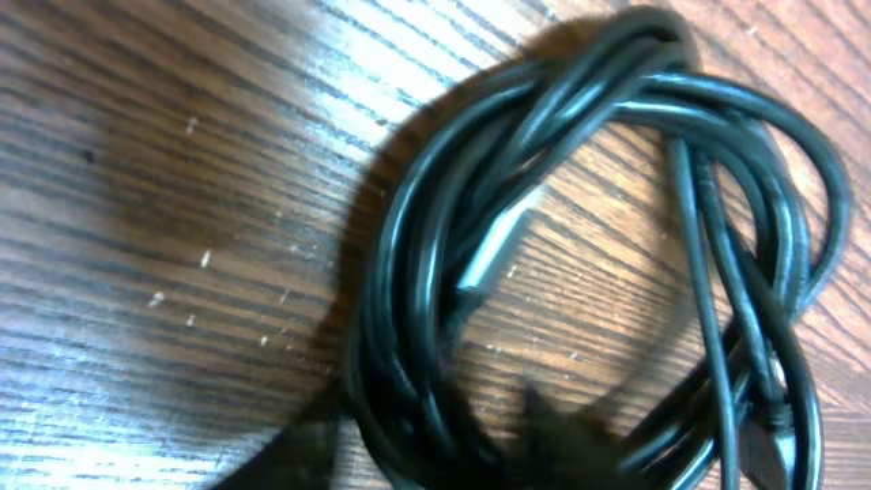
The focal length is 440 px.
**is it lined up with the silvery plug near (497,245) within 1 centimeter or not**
nope

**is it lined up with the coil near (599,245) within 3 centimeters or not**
nope

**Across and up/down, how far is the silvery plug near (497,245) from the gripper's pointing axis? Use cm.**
right 1.4 centimeters and up 3.1 centimeters

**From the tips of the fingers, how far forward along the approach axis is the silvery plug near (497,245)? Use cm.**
about 1.3 centimeters

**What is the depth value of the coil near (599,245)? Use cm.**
about 11.4 centimeters

